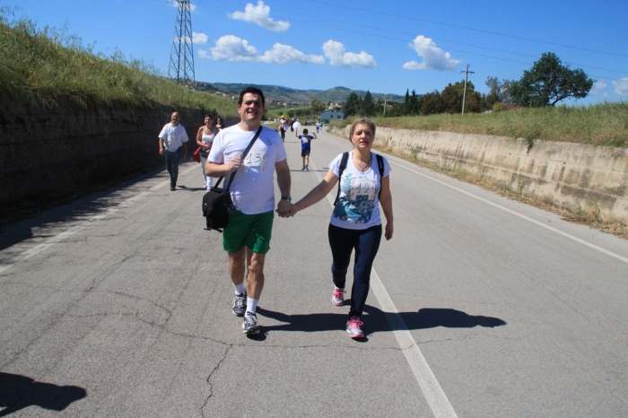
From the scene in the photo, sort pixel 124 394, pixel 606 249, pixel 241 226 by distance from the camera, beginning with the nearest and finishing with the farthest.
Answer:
1. pixel 124 394
2. pixel 241 226
3. pixel 606 249

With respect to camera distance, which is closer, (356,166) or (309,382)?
(309,382)

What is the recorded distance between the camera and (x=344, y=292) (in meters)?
4.72

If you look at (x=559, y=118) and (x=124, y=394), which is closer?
(x=124, y=394)

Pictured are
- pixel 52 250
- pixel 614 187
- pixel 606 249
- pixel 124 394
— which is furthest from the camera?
pixel 614 187

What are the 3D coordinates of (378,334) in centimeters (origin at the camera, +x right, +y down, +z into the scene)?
(56, 109, 401)

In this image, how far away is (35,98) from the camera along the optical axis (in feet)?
30.7

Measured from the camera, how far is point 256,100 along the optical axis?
12.5 feet

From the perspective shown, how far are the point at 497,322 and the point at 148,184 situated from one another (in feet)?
33.3

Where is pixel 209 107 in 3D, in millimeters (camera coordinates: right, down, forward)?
(-7555, -7361, 33344)

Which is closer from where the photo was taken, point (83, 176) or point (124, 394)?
point (124, 394)

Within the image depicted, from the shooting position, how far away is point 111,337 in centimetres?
369

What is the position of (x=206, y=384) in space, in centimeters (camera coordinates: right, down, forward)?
(-72, 118, 312)

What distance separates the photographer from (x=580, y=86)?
74.7 m

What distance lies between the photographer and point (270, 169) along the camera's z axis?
3.89 metres

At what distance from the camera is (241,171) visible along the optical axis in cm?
378

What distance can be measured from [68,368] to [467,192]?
37.6 feet

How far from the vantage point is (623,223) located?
335 inches

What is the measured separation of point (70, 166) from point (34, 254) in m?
5.45

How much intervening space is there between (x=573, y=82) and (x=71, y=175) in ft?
268

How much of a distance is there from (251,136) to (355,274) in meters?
1.48

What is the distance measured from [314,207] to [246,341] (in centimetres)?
607

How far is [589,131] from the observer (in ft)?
34.1
